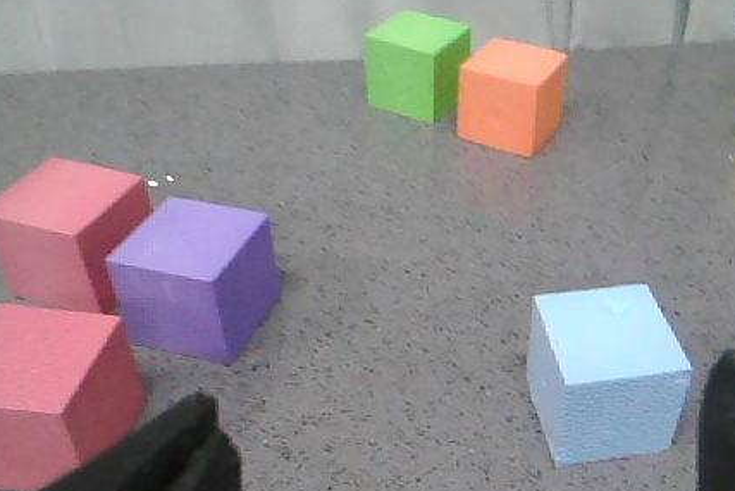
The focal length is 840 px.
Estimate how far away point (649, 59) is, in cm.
76.0
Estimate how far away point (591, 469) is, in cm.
41.0
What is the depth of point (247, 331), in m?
0.466
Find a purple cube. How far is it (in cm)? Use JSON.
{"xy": [193, 274], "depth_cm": 42.1}
